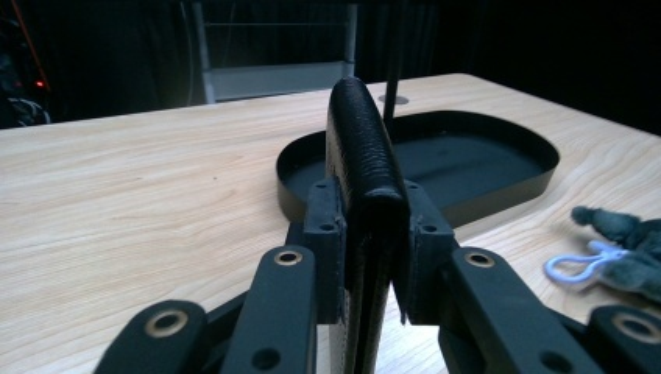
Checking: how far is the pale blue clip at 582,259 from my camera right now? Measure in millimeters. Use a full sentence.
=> The pale blue clip at 582,259 has a depth from the camera of 237 mm.
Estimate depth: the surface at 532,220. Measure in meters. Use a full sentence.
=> From where the picture was taken, the surface at 532,220 is about 0.291 m away.
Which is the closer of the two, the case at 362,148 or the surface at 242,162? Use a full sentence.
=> Looking at the case at 362,148 and the surface at 242,162, what sits nearer the lens is the case at 362,148.
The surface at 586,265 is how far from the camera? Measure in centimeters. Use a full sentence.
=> Measured from the camera, the surface at 586,265 is 24.9 cm away.
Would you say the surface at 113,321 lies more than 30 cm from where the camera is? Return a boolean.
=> False
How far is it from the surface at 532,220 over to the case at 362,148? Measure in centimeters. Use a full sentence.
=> A straight line from the surface at 532,220 to the case at 362,148 would be 25.6 cm long.
